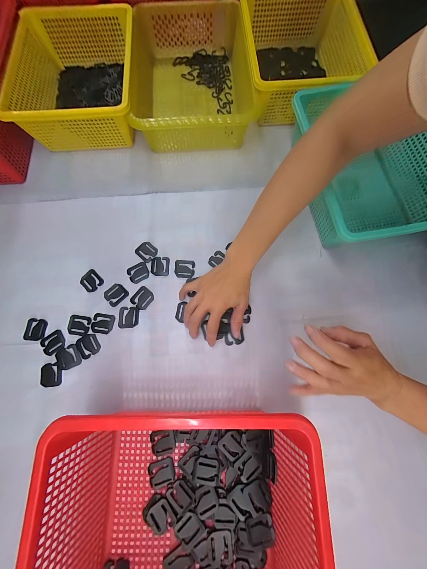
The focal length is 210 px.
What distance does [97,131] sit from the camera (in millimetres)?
416

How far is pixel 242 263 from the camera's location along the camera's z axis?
318 mm

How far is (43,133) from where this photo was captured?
16.10 inches

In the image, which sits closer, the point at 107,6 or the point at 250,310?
the point at 250,310

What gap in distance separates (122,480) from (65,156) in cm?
62.9

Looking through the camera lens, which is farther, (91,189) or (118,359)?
(91,189)

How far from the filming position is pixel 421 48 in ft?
0.531

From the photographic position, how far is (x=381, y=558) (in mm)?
307

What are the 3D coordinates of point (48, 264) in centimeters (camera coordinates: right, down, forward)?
(-32.1, -4.0, 40.4)

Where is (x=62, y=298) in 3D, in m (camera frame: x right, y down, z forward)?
(-0.283, 0.026, 0.389)

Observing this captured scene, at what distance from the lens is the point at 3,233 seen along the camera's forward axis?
41.7 cm

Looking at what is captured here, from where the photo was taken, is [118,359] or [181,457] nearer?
[181,457]

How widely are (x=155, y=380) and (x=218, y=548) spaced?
24.2 centimetres

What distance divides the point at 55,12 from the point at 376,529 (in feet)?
3.609

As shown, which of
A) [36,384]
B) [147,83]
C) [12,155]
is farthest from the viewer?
[147,83]

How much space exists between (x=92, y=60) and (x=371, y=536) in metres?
1.079

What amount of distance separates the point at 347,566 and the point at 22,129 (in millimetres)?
910

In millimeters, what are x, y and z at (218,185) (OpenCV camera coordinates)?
(11, -220, 459)

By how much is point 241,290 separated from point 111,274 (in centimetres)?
25.4

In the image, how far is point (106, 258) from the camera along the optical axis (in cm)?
41.0

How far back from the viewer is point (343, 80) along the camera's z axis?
14.97 inches

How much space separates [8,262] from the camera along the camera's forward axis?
15.76 inches

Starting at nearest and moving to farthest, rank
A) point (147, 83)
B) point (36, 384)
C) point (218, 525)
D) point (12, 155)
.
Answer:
point (218, 525) < point (36, 384) < point (12, 155) < point (147, 83)
